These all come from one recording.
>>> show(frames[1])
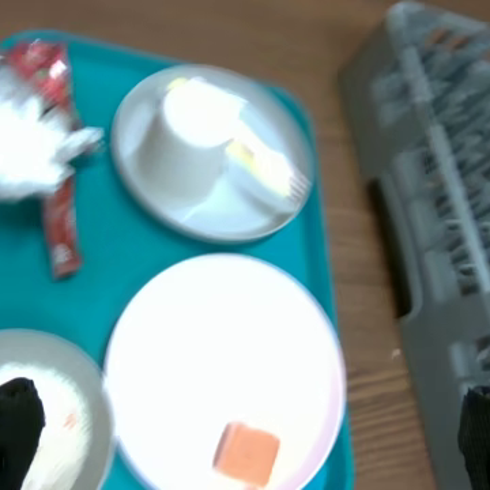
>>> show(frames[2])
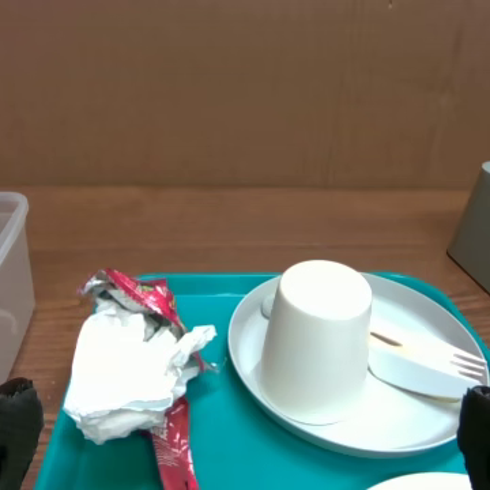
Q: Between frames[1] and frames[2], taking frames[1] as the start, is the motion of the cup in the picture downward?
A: yes
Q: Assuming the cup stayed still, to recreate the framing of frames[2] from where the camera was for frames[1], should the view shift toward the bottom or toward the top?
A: toward the top
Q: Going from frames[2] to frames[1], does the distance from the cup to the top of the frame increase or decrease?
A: decrease
